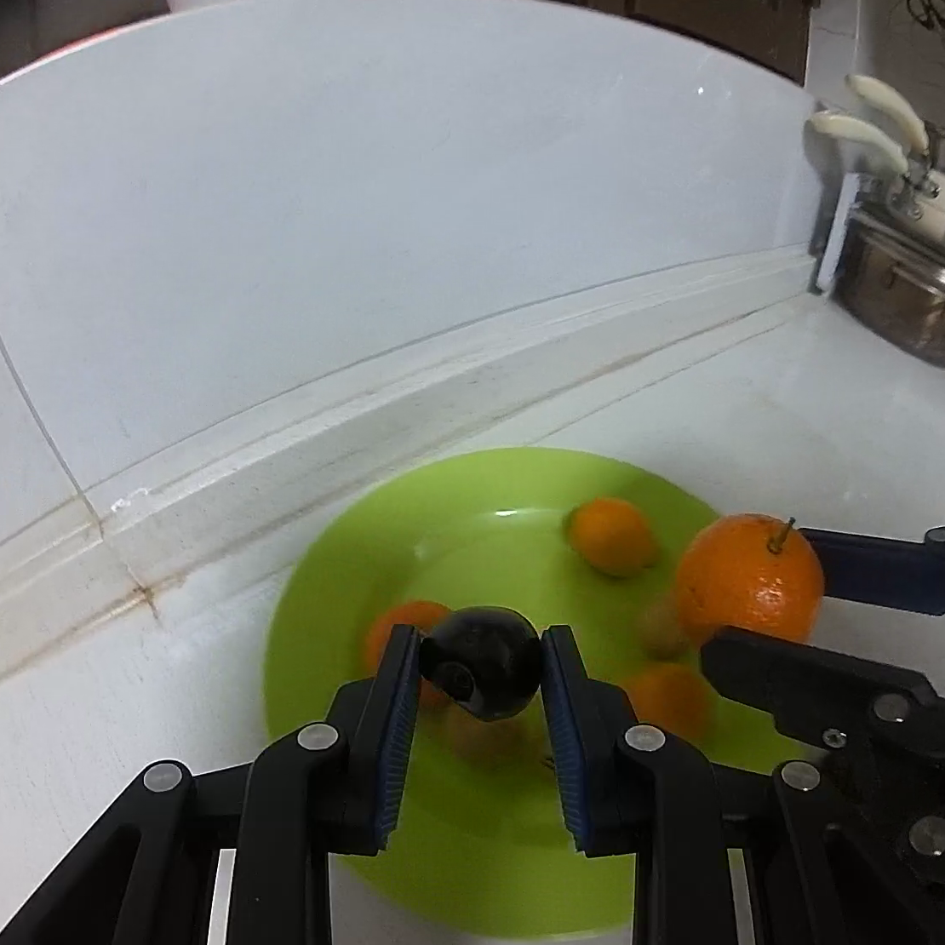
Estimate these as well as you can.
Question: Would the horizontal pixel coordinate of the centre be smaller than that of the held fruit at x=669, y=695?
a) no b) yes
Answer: b)

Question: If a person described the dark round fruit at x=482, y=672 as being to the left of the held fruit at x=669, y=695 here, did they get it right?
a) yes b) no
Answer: a)

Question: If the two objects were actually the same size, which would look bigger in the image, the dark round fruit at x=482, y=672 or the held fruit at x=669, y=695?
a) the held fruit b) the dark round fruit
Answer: b)

